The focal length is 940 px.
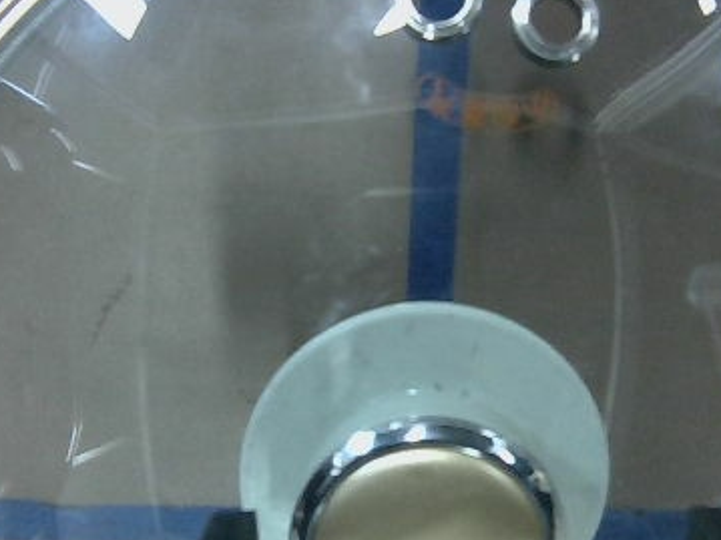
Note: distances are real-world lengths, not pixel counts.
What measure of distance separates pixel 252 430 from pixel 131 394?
53mm

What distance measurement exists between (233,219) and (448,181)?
0.046 m

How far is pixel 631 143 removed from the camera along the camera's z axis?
0.195m

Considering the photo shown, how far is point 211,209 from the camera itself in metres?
0.201

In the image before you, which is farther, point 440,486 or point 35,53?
point 35,53

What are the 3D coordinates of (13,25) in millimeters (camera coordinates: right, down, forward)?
(-68, -48, 192)

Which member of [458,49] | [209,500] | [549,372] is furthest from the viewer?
[209,500]

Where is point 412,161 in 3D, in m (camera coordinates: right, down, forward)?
(0.011, -0.023, 0.197)

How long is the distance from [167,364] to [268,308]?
26 millimetres

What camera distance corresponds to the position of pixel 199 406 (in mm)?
211

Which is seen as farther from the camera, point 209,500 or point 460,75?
point 209,500

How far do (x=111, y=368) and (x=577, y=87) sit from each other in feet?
0.383

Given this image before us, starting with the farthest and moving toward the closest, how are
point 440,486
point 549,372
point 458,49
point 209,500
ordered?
point 209,500 → point 458,49 → point 549,372 → point 440,486

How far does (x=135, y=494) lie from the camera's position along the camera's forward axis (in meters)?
0.217

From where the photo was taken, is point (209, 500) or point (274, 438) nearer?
point (274, 438)

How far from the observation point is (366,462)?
143 mm

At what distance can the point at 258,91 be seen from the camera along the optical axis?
7.67 inches

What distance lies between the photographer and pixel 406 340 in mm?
164

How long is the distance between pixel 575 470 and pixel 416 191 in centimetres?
6.7

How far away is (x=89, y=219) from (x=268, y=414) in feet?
0.214

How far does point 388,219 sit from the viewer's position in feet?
0.657

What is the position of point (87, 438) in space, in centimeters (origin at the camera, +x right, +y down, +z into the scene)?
(-6.2, 3.8, 21.4)

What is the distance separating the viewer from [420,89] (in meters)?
0.194
